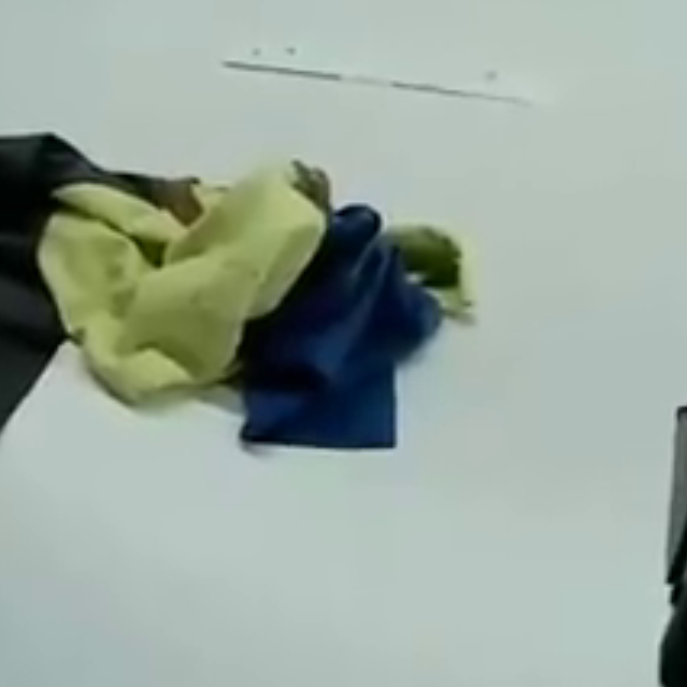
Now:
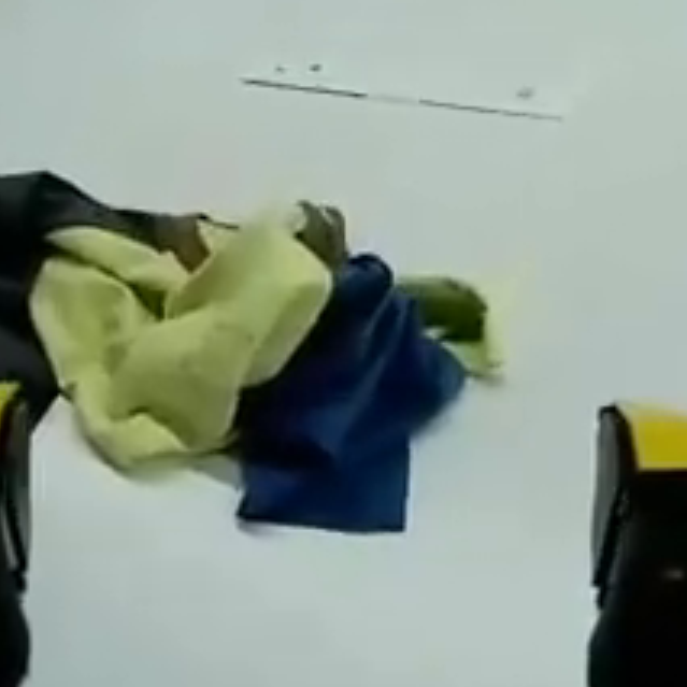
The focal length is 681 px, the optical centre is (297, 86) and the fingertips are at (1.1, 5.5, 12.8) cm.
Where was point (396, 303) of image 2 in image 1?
[380, 250]
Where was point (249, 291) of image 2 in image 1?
[250, 235]
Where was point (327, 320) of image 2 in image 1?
[320, 261]
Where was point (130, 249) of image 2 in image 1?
[132, 205]
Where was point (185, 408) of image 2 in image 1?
[192, 341]
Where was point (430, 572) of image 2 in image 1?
[422, 487]
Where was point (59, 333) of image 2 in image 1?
[66, 282]
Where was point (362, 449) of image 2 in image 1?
[355, 373]
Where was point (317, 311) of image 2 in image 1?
[311, 252]
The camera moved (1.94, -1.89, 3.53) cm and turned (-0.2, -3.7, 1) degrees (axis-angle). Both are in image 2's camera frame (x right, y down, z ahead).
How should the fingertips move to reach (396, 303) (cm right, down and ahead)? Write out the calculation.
In image 1: (380, 250)
Lens distortion: too large to triangulate
Depth ~ 28.7 cm
Right of the camera ~ 4.4 cm
Down from the camera ~ 9.6 cm
Offset = (right, down, depth) - fingertips = (4.4, 9.6, 28.7) - (1.1, 5.5, 12.8) = (3.3, 4.1, 15.9) cm
If I closed now, would that point be between the fingertips? no
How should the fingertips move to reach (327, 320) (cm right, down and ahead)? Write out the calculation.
In image 1: (320, 261)
Lens distortion: too large to triangulate
Depth ~ 27.5 cm
Right of the camera ~ 1.3 cm
Down from the camera ~ 9.9 cm
Offset = (right, down, depth) - fingertips = (1.3, 9.9, 27.5) - (1.1, 5.5, 12.8) = (0.2, 4.4, 14.7) cm
If I closed now, would that point be between the fingertips? no
